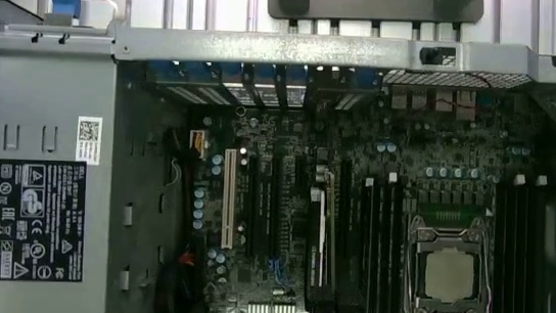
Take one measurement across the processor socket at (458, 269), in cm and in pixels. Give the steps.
Real size: about 7.5 cm
Edge pixels: (406, 269), (488, 269)
Size in the image = 488 - 406 = 82 px
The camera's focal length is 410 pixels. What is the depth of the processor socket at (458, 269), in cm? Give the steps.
Distance from the camera = focal length * real size / size in the image = 410 * 7.5 / 82 = 37.5 cm
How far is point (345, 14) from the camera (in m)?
0.384
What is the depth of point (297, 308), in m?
0.356
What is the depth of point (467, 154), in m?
0.371
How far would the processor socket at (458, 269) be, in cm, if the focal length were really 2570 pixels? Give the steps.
Distance from the camera = focal length * real size / size in the image = 2570 * 7.5 / 82 = 235.1 cm
